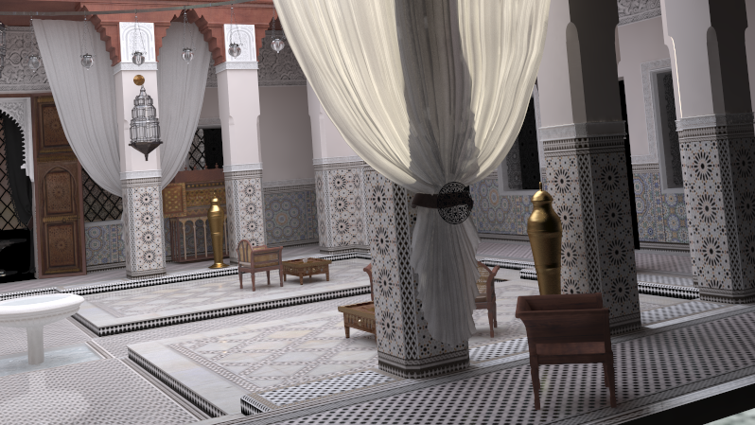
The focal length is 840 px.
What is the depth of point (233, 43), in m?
5.229
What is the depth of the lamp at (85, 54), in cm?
525.7
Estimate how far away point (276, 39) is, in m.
5.110
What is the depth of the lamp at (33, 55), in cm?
514.9
